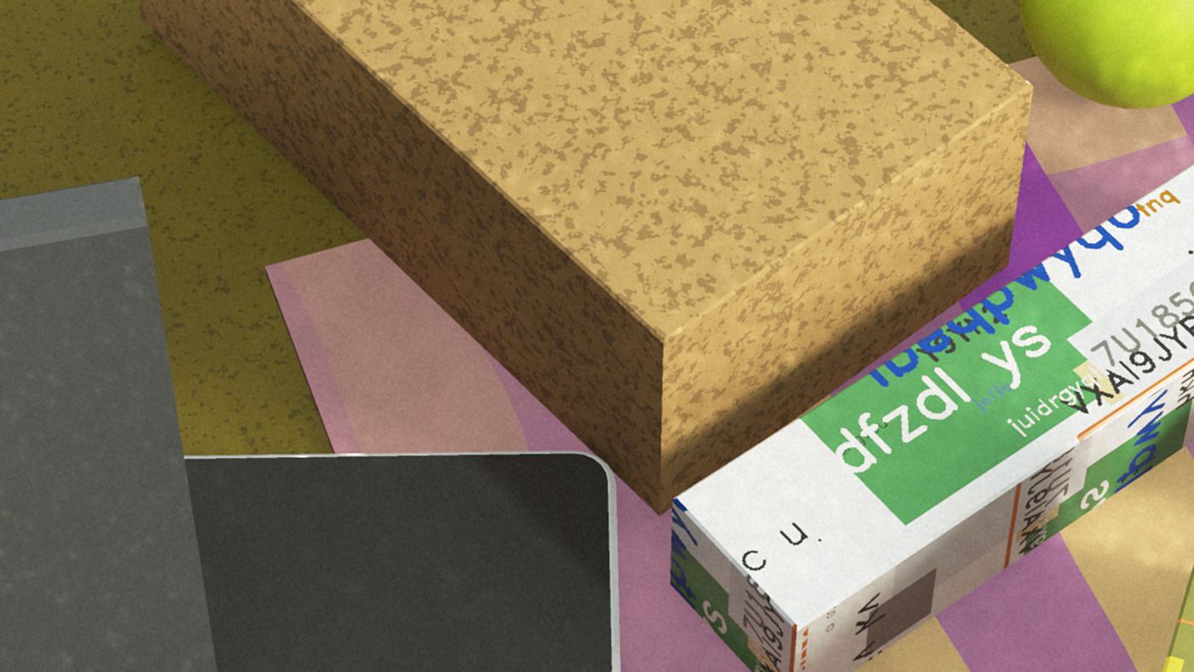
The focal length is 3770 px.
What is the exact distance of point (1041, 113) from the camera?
1018mm

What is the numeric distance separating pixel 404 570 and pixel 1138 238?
0.660ft

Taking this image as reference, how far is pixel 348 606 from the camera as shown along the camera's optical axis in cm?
91.4

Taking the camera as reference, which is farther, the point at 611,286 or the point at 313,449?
the point at 313,449

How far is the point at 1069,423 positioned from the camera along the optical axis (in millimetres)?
909

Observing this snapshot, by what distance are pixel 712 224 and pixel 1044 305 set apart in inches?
3.54

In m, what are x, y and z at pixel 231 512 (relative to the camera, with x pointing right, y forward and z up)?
(-0.090, 0.931, -0.043)

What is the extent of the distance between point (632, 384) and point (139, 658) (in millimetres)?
384

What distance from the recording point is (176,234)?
0.997m

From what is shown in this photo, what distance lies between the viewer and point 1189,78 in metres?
0.989

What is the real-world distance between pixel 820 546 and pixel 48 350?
43.6 cm

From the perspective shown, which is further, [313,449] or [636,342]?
[313,449]

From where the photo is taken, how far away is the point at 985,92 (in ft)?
3.037

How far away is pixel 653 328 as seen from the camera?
88.3cm

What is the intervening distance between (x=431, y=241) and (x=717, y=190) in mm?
89

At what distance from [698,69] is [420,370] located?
4.28 inches

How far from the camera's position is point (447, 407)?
96.0 centimetres

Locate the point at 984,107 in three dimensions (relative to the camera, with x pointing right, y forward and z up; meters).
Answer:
(0.095, 0.923, 0.056)

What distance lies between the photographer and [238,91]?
100.8 centimetres

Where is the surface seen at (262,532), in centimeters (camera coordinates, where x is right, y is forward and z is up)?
(-8.2, 92.7, -4.8)
